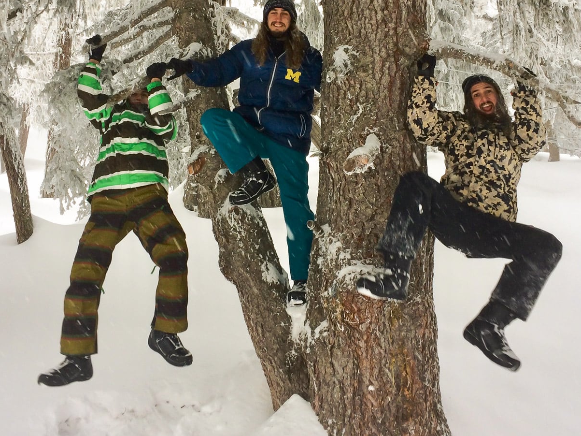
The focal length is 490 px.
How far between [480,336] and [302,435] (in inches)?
45.5

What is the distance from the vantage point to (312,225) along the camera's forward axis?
2.84 m

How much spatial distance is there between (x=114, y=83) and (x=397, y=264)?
394 centimetres

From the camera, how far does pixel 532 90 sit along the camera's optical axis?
260 centimetres

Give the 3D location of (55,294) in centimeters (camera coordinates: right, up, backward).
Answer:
(-227, -74, -484)

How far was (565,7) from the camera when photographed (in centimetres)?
430

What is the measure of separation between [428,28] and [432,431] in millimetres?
4709

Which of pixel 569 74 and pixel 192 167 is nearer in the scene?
pixel 192 167

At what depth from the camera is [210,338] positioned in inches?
174

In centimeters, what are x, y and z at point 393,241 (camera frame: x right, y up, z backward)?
(52, -12, -242)

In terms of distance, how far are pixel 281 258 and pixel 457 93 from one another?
411cm

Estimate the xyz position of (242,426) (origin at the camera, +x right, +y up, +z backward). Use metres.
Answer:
(-0.32, -1.42, -3.34)

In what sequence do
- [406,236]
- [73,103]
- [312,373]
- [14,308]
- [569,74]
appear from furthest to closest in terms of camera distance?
[569,74], [14,308], [73,103], [312,373], [406,236]

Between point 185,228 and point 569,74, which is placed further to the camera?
point 569,74

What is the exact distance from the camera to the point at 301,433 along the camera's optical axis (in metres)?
2.81

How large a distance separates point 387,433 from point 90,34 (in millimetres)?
5774

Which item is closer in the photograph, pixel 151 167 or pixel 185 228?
pixel 151 167

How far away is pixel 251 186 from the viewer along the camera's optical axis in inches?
115

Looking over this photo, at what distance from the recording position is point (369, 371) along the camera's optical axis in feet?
8.63

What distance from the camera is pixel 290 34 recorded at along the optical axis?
9.96 ft

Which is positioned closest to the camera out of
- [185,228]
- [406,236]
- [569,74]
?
[406,236]

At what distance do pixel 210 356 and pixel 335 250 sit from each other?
2.01 meters

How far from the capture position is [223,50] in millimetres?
3743
